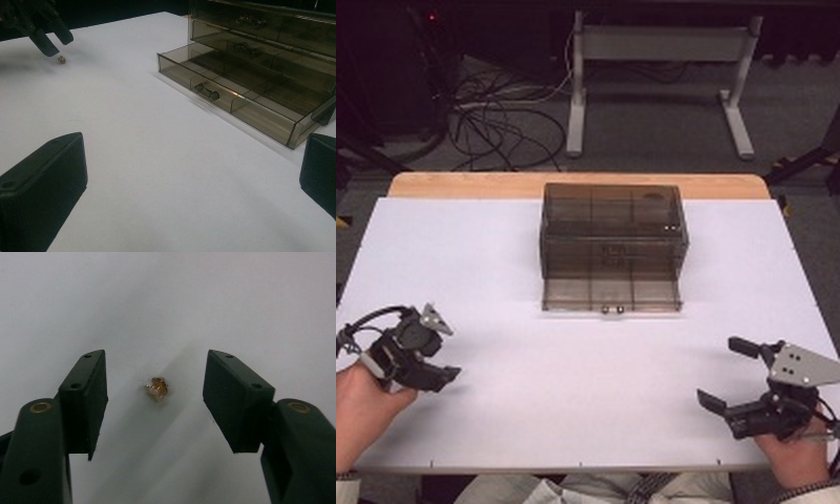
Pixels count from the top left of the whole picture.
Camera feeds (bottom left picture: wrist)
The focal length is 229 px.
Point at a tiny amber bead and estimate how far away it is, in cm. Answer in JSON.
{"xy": [158, 388], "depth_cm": 12.3}
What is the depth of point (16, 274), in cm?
14.1
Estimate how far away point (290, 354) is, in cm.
12.9
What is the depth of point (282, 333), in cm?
12.9
